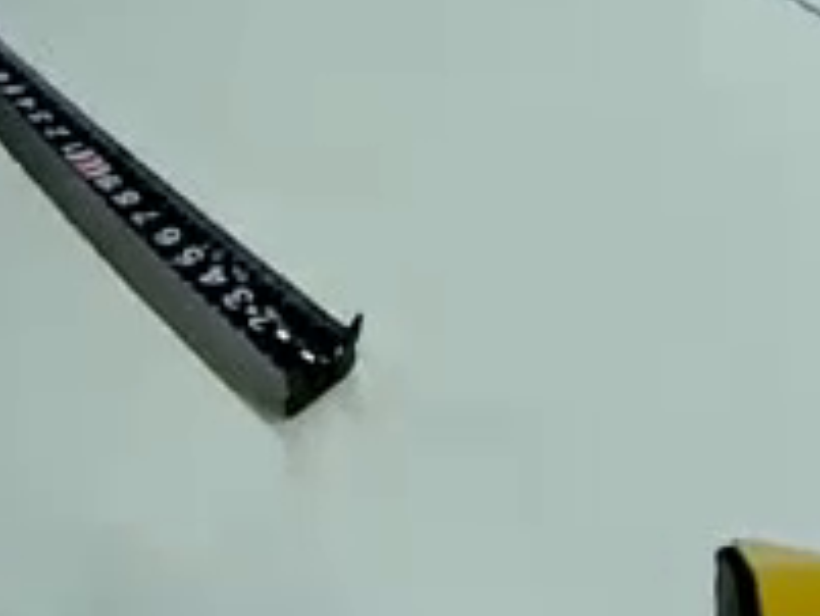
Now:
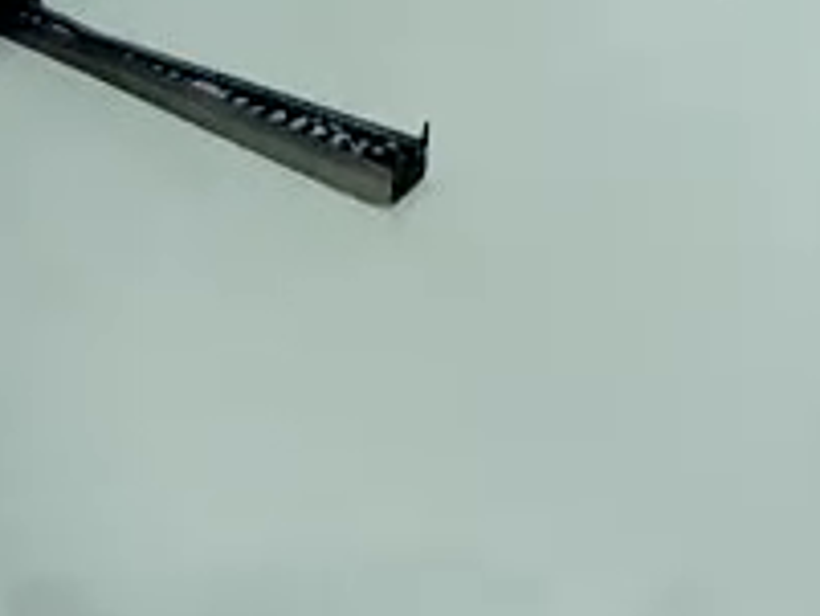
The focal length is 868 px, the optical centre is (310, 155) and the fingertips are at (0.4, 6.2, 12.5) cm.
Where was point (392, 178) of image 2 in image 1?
[290, 382]
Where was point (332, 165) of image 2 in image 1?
[220, 337]
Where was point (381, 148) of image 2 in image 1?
[287, 331]
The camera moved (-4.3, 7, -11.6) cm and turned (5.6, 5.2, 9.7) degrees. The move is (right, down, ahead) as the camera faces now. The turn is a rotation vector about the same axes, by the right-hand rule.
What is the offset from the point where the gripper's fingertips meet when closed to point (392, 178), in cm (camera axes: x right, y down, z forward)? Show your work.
Match in image 1: (290, 382)
Lens distortion: small
Corrected for the turn = (290, 382) rotated by (-5.6, -5.2, -9.7) degrees = (257, 483)
Parallax in y = 483 - 178 = 305 px
Pixels from centre = 483 - 155 = 328 px
Depth = (focal length * move down - pixels from centre * move ahead) / parallax = (868 * 7 - 328 * (-11.6)) / 305 = (6076 - (-3804.8)) / 305 = 9880.8 / 305 = 32.4 cm
Right of the camera = (x - centre x) * depth / focal length = (392 - 310) * 32.4 / 868 = 3.1 cm
Down from the camera = (y - centre y) * depth / focal length = (178 - 155) * 32.4 / 868 = 0.9 cm
Offset = (right, down, depth) - fingertips = (3.1, 0.9, 32.4) - (0.4, 6.2, 12.5) = (2.7, -5.3, 19.9) cm
Between the fingers? no
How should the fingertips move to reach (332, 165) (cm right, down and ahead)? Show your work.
Match in image 1: (220, 337)
Lens distortion: small
Corrected for the turn = (220, 337) rotated by (-5.6, -5.2, -9.7) degrees = (177, 450)
Parallax in y = 450 - 165 = 285 px
Pixels from centre = 450 - 155 = 295 px
Depth = (focal length * move down - pixels from centre * move ahead) / parallax = (868 * 7 - 295 * (-11.6)) / 285 = (6076 - (-3422)) / 285 = 9498 / 285 = 33.3 cm
Right of the camera = (x - centre x) * depth / focal length = (332 - 310) * 33.3 / 868 = 0.8 cm
Down from the camera = (y - centre y) * depth / focal length = (165 - 155) * 33.3 / 868 = 0.4 cm
Offset = (right, down, depth) - fingertips = (0.8, 0.4, 33.3) - (0.4, 6.2, 12.5) = (0.4, -5.8, 20.8) cm
Between the fingers? no
